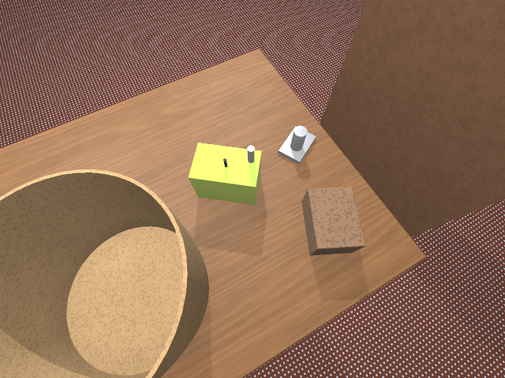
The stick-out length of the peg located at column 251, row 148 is 31 mm.
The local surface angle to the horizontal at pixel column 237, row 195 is 90 deg.
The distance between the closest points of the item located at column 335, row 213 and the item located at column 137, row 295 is 148 mm.
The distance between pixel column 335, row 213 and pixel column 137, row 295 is 299 mm.
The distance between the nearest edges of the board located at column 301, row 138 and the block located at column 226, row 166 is 52 mm.
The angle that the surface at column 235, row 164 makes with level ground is 0 deg.
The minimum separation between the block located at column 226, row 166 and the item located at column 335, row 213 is 74 mm.
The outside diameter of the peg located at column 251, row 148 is 10 mm.
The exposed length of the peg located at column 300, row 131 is 44 mm.
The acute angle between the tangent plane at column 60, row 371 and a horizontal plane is 85 deg.
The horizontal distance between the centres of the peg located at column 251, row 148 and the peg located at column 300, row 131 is 103 mm.
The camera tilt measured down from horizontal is 66 deg.
